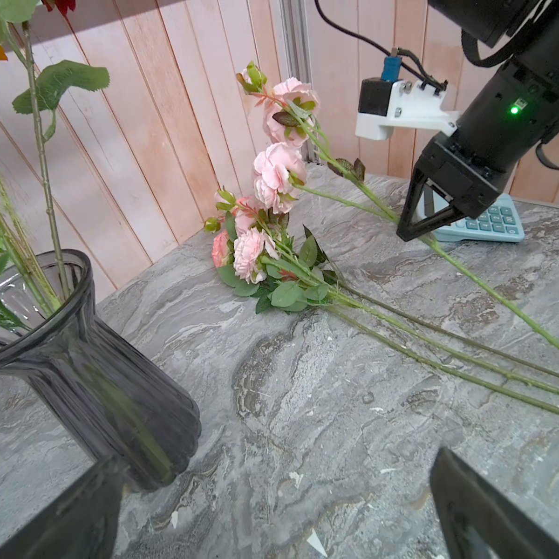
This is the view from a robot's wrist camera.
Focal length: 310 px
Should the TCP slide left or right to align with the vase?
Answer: left
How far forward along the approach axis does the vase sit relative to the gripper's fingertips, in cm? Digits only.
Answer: 8.4
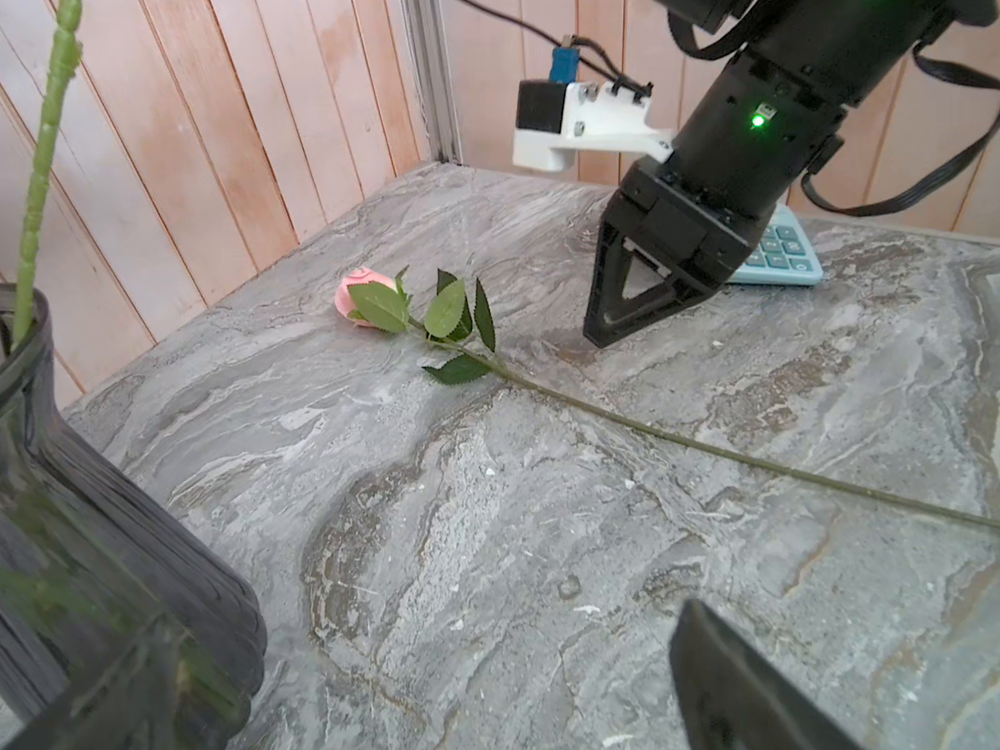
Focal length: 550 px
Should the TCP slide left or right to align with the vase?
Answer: left
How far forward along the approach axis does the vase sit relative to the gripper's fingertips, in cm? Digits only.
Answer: 6.8
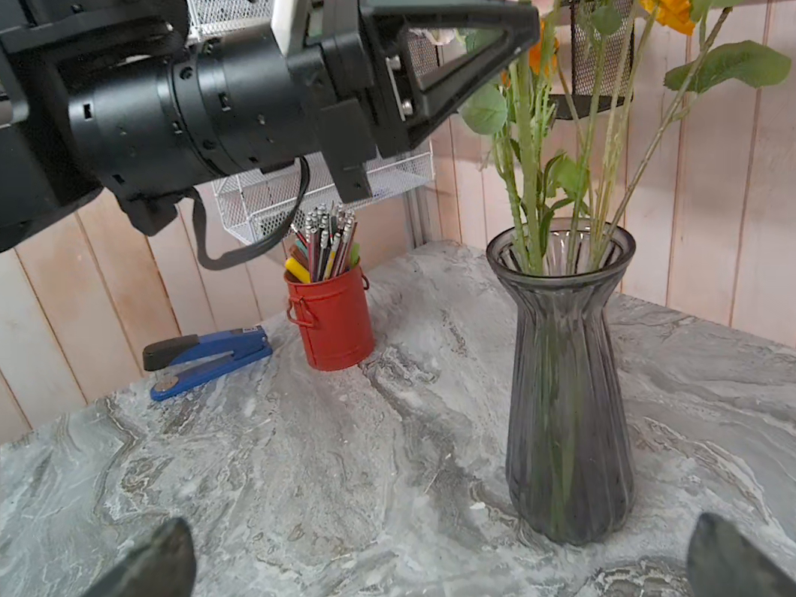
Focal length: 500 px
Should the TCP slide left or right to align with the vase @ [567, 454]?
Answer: right
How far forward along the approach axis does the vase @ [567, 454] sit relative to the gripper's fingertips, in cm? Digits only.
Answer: 20.0
